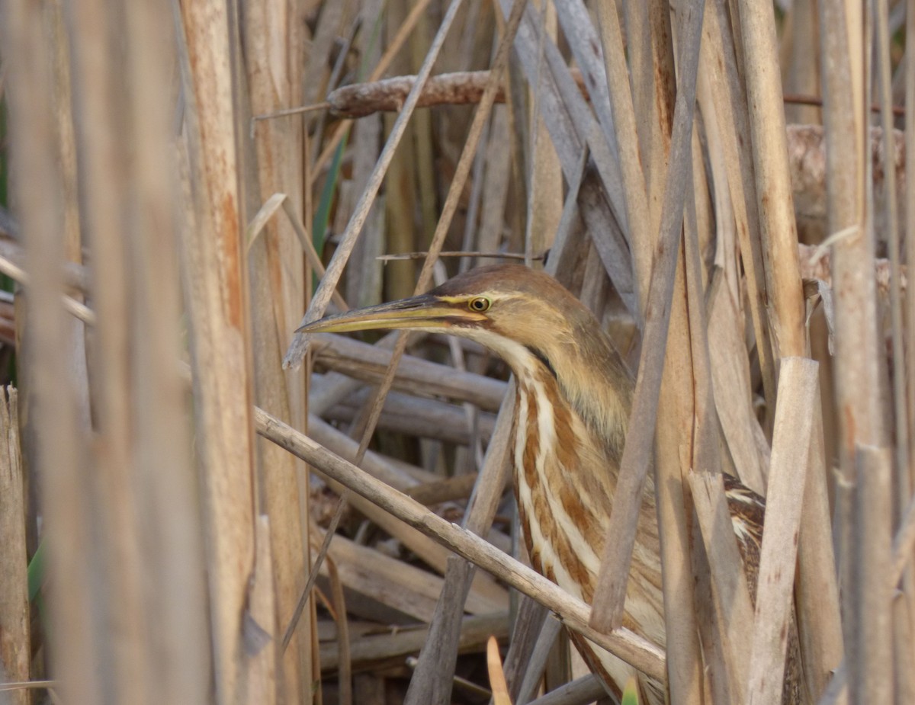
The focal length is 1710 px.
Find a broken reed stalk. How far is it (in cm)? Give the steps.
Position in the image: (463, 545)
Edges: (255, 413), (663, 668)
Apparent size = sqrt((663 - 255)**2 + (668 - 413)**2) = 481 px
Physical size ~ 24.0 cm
Distance from the camera = focal length * physical size / apparent size = 1710 * 24.0 / 481 = 85.3 cm
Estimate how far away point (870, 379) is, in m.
0.72
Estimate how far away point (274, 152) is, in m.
1.01
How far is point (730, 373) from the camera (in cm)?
95.7
